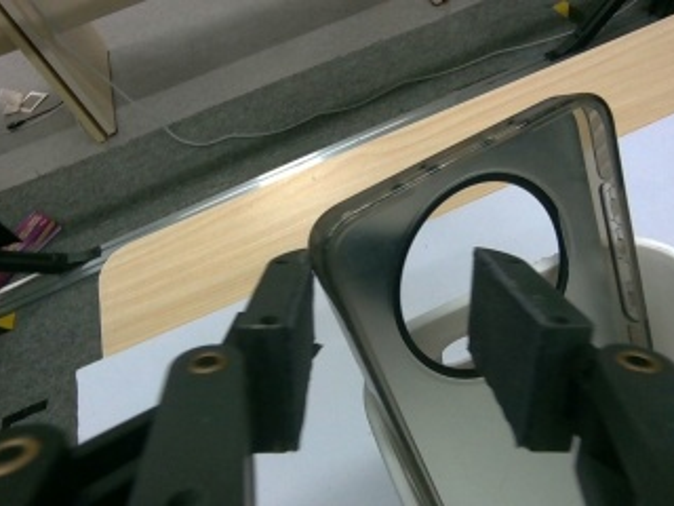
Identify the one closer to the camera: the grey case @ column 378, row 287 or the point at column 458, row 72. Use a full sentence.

Between the point at column 458, row 72 and the grey case @ column 378, row 287, the nearer to the camera turns out to be the grey case @ column 378, row 287.

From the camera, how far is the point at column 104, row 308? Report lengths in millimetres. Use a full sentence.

The point at column 104, row 308 has a depth from the camera of 307 mm.

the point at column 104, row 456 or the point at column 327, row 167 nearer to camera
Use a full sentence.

Looking at the point at column 104, row 456 and the point at column 327, row 167, what sits nearer the lens is the point at column 104, row 456.

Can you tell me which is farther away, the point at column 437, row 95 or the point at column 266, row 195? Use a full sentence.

Measured from the camera, the farther of the point at column 437, row 95 and the point at column 266, row 195 is the point at column 437, row 95.

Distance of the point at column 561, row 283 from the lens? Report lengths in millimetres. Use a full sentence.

Measured from the camera, the point at column 561, row 283 is 115 mm away.

